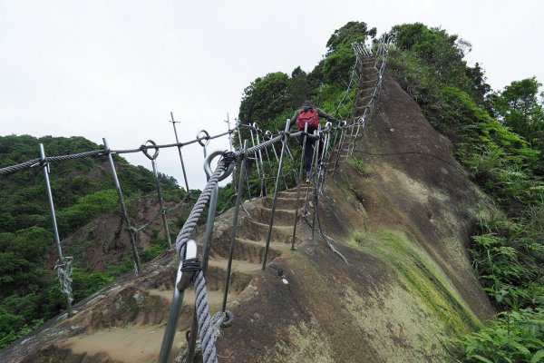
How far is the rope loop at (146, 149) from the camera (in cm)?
353.4
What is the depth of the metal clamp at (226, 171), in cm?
153.6
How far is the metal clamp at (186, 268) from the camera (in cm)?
97.5
